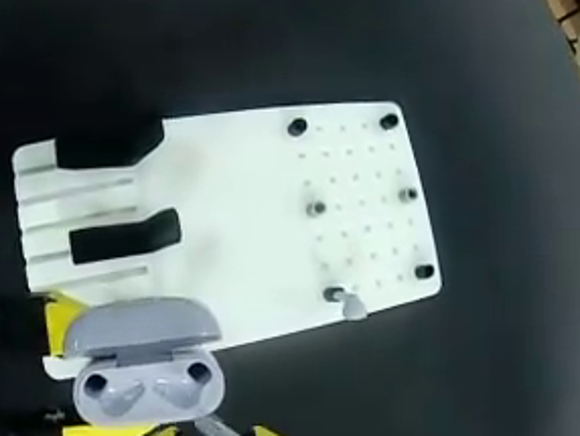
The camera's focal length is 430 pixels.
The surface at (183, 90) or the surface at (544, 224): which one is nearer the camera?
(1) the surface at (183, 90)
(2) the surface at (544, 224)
1
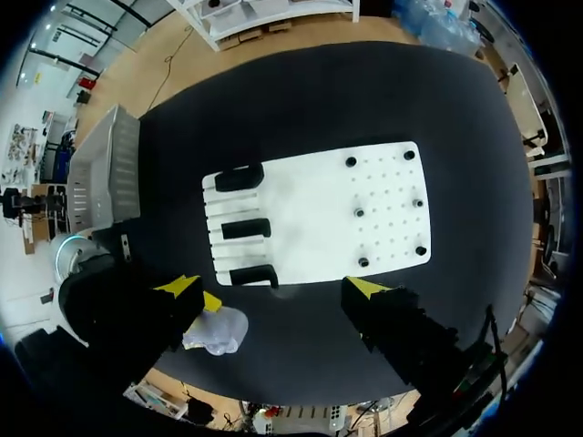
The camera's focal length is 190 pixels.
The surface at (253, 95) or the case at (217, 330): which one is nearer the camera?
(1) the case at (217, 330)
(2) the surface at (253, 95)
1
